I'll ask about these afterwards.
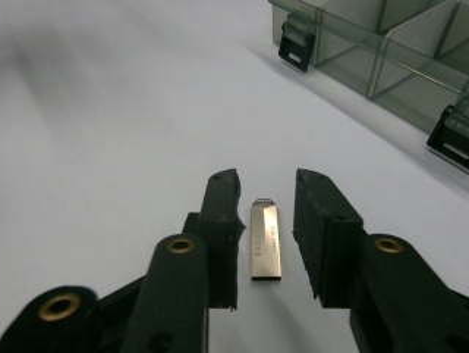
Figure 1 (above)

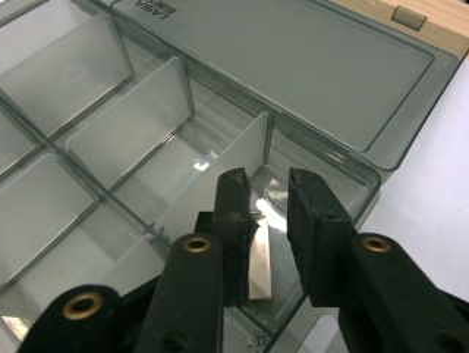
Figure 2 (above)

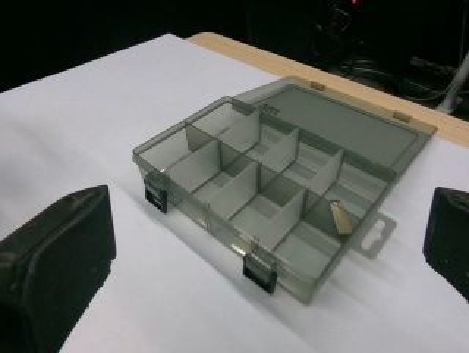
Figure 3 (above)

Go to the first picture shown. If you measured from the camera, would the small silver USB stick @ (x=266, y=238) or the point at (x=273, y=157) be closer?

small silver USB stick @ (x=266, y=238)

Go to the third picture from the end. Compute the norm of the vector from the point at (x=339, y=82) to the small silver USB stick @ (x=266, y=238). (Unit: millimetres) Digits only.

127

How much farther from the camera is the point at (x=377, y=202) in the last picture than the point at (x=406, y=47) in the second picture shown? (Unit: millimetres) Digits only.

49

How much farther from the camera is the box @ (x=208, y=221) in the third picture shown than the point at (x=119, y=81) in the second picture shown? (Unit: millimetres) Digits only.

73

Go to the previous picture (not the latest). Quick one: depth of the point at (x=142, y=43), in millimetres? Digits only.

161

